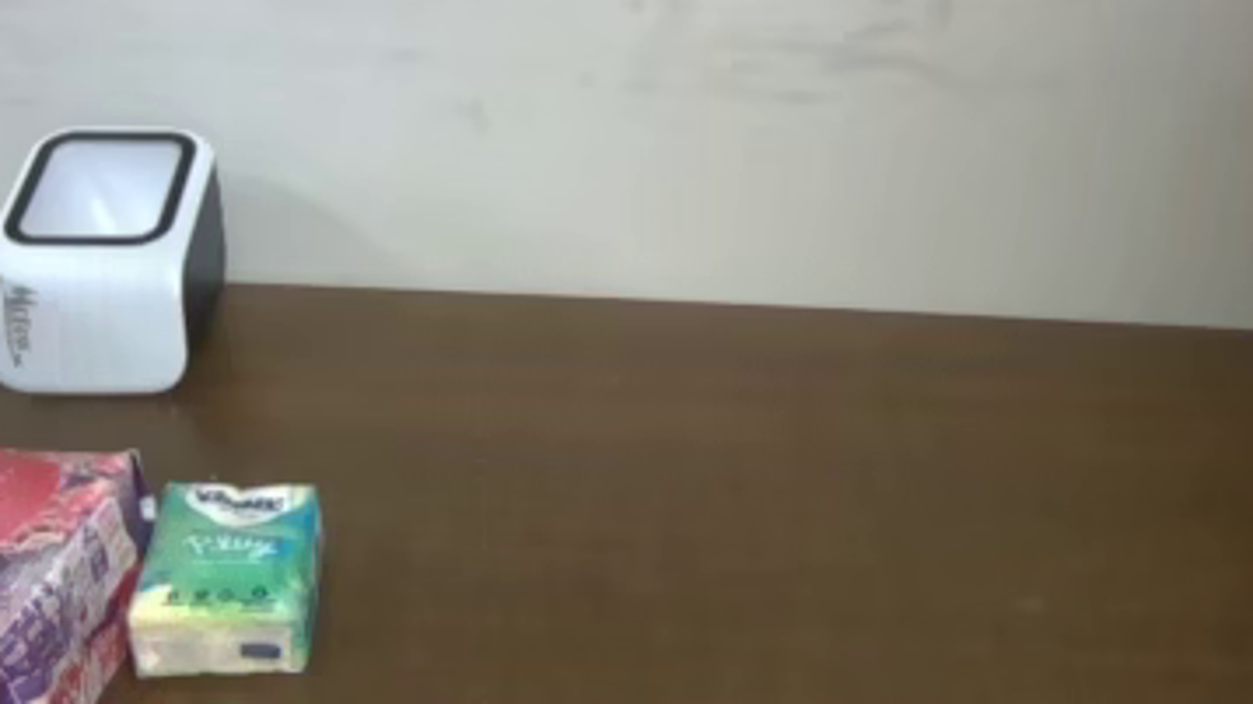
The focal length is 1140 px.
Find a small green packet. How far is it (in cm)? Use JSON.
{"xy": [225, 583], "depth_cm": 35.2}
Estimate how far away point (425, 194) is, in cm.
61.6
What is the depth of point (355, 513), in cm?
44.3
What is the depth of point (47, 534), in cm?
32.2
